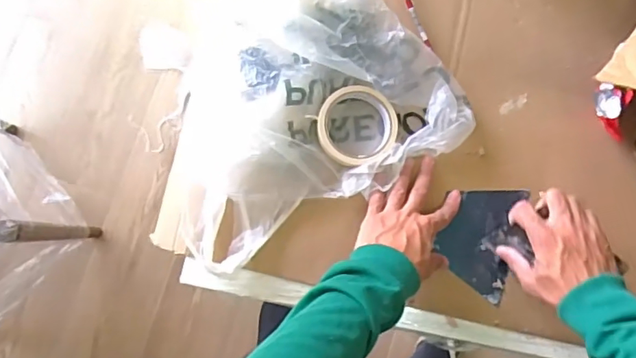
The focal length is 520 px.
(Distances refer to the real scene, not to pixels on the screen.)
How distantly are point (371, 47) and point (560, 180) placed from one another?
28.3cm

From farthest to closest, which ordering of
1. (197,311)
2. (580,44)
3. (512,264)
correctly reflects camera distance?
(197,311), (580,44), (512,264)

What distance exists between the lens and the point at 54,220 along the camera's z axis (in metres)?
1.15

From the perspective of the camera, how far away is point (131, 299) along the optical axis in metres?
1.34

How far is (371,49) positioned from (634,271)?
427 mm

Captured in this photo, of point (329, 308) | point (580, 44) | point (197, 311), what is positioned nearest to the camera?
point (329, 308)

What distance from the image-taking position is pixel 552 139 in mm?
634

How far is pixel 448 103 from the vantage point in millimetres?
615

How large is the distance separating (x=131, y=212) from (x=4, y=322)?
39.0 centimetres

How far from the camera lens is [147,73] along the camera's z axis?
4.708 ft

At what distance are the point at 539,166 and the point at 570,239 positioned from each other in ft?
0.41

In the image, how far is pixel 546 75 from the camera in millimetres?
649

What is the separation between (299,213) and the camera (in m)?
0.61

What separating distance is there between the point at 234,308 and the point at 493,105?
3.400 ft

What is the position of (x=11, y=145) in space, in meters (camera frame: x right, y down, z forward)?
(-0.744, -0.082, 1.283)

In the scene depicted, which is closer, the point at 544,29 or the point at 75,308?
the point at 544,29

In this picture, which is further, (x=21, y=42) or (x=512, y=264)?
(x=21, y=42)

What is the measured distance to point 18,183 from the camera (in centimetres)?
129.0

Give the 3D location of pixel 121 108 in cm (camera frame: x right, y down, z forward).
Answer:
(-53.5, -19.3, 142.5)

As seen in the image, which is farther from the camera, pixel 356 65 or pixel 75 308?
pixel 75 308

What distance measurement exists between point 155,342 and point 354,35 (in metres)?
1.04

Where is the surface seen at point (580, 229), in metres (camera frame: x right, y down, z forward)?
(0.280, 0.053, 0.547)

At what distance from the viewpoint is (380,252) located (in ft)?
1.69
